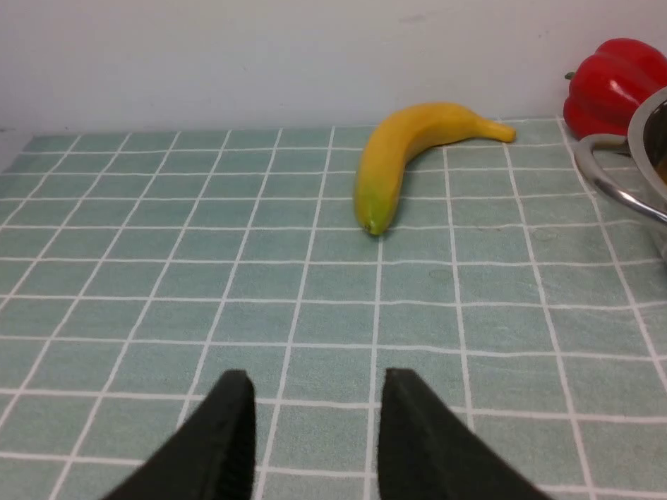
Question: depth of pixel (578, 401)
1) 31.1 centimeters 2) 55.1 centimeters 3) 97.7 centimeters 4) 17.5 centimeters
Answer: 1

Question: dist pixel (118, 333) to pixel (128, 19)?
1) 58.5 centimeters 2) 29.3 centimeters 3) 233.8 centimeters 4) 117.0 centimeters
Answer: 2

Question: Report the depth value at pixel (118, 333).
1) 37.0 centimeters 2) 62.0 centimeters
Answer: 1

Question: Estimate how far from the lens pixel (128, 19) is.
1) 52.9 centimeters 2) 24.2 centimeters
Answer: 1

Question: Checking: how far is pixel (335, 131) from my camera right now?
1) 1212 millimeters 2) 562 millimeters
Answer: 2

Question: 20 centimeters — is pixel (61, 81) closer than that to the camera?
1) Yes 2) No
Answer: 2

